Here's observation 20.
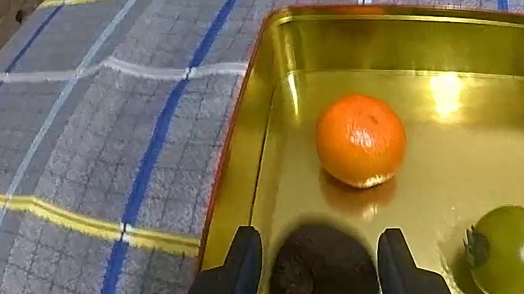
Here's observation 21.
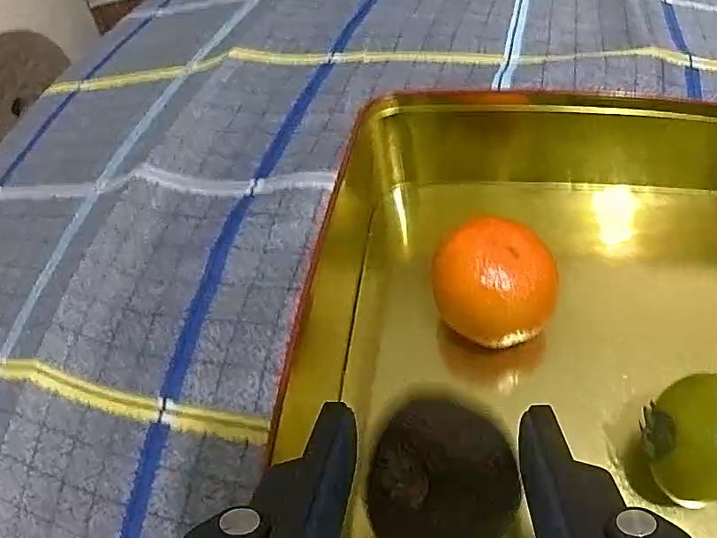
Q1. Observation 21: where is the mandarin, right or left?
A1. right

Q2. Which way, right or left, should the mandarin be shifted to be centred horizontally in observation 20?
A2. left

